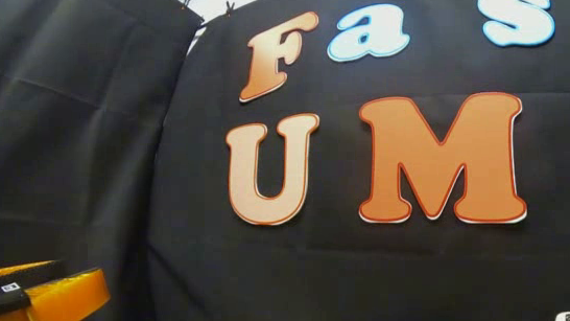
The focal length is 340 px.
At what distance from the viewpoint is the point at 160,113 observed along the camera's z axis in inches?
46.68

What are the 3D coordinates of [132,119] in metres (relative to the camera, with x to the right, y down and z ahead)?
(-0.543, -0.174, 1.071)

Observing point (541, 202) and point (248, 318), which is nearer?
point (541, 202)

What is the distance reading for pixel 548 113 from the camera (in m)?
0.517

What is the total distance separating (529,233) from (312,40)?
2.721ft

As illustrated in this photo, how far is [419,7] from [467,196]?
0.600 m

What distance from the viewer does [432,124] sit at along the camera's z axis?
0.670 m

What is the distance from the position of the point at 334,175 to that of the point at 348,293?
31.6 cm

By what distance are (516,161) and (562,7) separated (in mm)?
510

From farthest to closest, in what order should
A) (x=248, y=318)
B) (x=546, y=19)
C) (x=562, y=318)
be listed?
1. (x=248, y=318)
2. (x=546, y=19)
3. (x=562, y=318)

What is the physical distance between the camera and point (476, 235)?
56.9cm

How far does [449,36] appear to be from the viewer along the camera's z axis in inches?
27.75

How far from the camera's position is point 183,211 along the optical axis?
1054 millimetres

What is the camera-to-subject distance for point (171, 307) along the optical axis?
99.5 centimetres

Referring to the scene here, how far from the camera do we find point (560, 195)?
477 mm

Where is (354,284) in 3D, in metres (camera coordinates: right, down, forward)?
(0.149, 0.321, 0.699)

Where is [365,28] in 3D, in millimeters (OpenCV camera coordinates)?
(195, -425, 854)

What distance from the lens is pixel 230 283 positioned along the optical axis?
889 millimetres

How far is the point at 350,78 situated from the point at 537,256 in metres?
0.651

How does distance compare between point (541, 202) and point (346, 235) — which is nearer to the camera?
point (541, 202)

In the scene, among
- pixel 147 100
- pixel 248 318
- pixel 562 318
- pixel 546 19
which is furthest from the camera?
pixel 147 100

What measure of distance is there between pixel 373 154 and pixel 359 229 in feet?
0.645
